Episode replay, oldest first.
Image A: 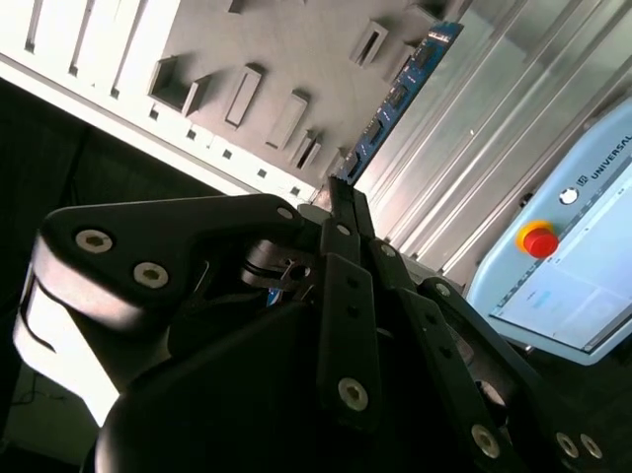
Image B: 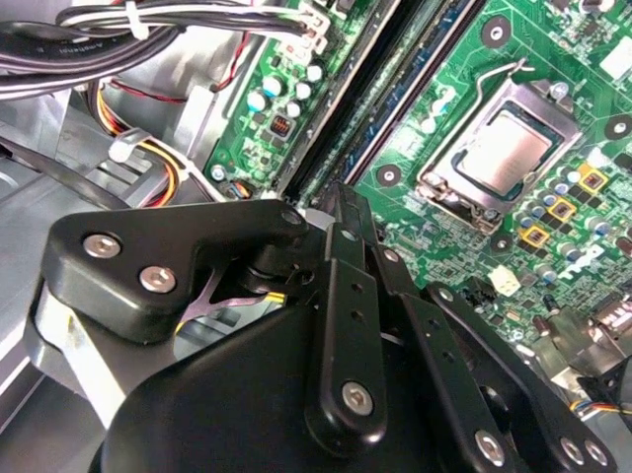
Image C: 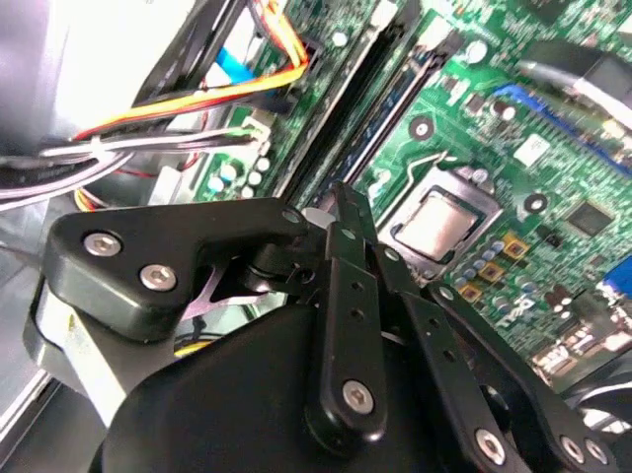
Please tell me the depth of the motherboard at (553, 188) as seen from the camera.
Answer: 198 millimetres
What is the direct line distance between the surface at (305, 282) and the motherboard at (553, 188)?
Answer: 154 millimetres
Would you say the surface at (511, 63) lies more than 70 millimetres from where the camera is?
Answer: yep
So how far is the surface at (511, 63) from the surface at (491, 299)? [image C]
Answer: 135 millimetres
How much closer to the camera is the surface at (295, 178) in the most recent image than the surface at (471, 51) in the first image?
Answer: 150 millimetres
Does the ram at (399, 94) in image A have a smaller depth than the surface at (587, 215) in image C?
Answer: yep
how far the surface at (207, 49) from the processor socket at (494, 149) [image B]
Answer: 142 millimetres
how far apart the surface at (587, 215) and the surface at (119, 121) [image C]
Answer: 223 millimetres
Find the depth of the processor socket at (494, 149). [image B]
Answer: 180 millimetres
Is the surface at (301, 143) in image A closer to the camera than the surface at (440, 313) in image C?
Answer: nope
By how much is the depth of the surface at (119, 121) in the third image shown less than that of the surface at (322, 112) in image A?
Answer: 234 millimetres
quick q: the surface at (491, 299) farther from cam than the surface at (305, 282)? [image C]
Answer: yep
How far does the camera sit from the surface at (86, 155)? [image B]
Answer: 167 millimetres
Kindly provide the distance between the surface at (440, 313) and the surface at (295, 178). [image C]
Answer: 117 millimetres
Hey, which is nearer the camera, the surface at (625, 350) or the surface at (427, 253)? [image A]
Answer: the surface at (427, 253)
